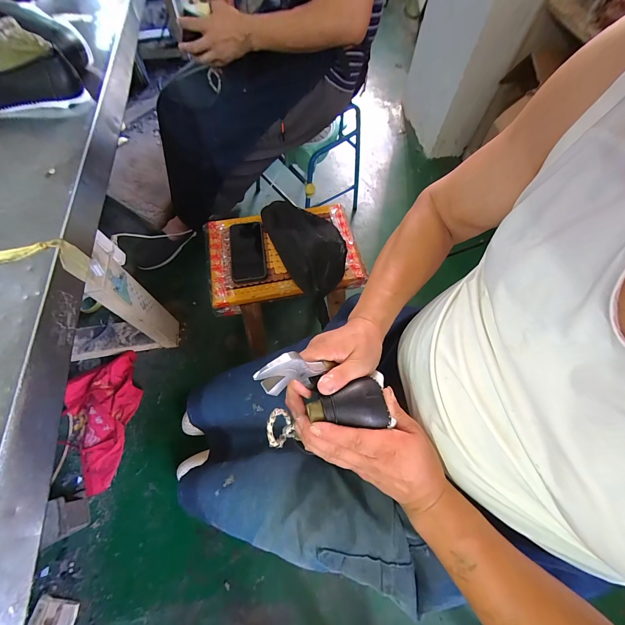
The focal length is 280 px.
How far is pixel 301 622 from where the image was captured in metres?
0.742

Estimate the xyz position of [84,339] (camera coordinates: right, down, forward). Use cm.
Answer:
(-77.3, 9.2, 95.8)

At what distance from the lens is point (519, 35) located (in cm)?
112.5

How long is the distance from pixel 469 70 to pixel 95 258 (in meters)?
1.533

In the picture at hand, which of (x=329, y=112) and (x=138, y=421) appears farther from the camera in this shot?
(x=138, y=421)

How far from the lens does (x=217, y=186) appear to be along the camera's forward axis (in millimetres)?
904

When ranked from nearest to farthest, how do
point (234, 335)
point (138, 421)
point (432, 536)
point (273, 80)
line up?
point (432, 536), point (273, 80), point (138, 421), point (234, 335)

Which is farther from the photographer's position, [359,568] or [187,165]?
[187,165]

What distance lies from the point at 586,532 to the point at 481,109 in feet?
5.615

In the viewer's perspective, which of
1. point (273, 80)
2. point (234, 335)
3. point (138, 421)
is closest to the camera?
point (273, 80)

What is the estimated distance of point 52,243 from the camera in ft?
1.233

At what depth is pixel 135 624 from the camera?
734 millimetres

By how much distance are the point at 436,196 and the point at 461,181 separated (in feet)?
0.132

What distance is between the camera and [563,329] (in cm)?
22.2

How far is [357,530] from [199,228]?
1134 mm

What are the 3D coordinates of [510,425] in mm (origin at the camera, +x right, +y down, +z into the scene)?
(167, 95, 239)

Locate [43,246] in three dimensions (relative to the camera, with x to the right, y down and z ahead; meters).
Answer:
(-0.355, -0.087, 0.374)

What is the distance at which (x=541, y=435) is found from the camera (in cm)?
21.8

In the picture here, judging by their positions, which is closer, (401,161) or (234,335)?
(234,335)

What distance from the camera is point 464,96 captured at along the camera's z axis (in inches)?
49.76

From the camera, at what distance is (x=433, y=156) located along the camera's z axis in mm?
1534

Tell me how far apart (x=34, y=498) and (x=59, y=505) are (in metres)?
0.698

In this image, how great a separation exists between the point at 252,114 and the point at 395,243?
0.651 meters
